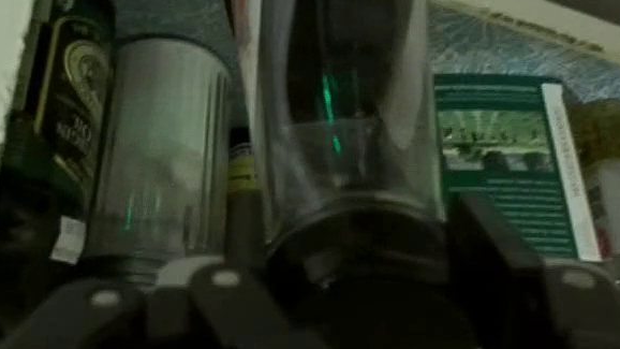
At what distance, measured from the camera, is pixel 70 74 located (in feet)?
1.006

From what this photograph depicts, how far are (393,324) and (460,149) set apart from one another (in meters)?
0.251

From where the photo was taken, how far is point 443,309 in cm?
15.0

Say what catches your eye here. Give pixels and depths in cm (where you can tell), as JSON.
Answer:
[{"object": "dark green bottle", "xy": [69, 80], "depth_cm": 30.6}, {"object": "clear jar", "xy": [165, 133]}]

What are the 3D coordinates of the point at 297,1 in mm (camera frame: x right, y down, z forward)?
(-3, -38, 174)

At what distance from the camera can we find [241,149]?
444 millimetres

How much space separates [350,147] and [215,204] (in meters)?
0.212

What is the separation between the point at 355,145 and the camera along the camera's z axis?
0.529ft

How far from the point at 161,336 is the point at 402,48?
0.086m

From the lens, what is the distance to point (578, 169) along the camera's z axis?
393 mm

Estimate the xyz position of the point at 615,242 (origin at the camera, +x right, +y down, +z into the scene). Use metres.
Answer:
(0.141, 0.031, 0.391)

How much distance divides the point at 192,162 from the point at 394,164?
0.700 ft

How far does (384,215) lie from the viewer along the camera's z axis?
15.2cm

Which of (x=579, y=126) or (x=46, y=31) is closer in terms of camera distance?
(x=46, y=31)

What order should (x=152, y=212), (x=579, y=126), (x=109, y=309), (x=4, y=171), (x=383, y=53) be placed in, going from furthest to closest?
(x=579, y=126) → (x=152, y=212) → (x=4, y=171) → (x=383, y=53) → (x=109, y=309)

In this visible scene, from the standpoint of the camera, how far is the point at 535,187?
383 millimetres

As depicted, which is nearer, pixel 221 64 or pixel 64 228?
pixel 64 228

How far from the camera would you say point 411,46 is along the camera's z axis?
174mm
